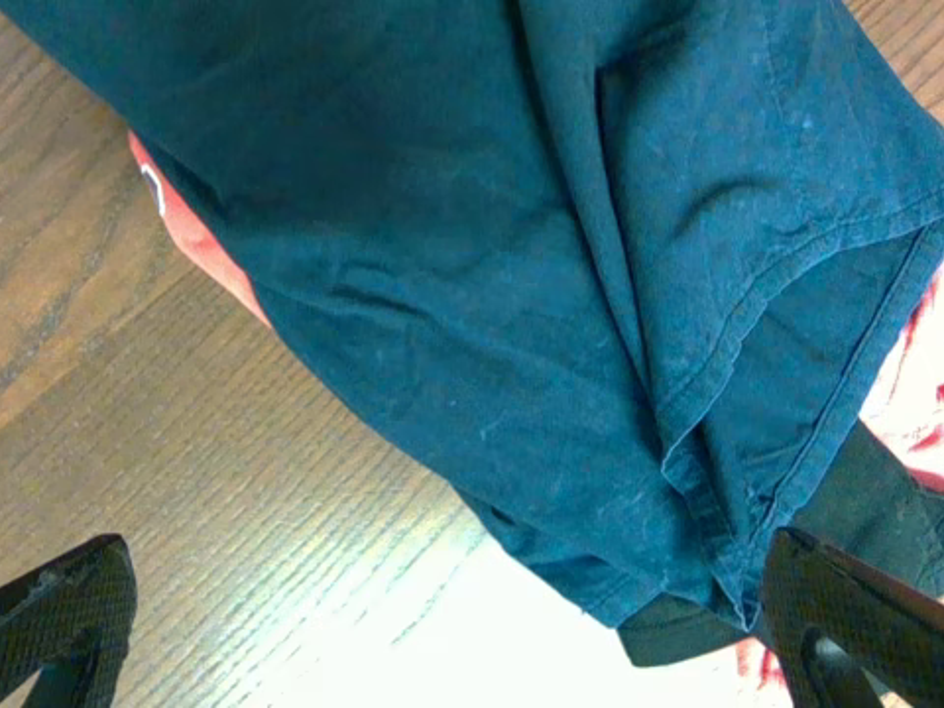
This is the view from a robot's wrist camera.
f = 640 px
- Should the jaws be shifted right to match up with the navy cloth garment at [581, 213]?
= Yes
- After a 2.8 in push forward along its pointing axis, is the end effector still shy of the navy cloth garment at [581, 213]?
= Yes
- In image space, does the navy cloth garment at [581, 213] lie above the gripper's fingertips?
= Yes
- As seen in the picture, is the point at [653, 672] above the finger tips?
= No
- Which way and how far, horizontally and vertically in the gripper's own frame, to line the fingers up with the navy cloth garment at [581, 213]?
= Right 1.8 in / up 0.9 in
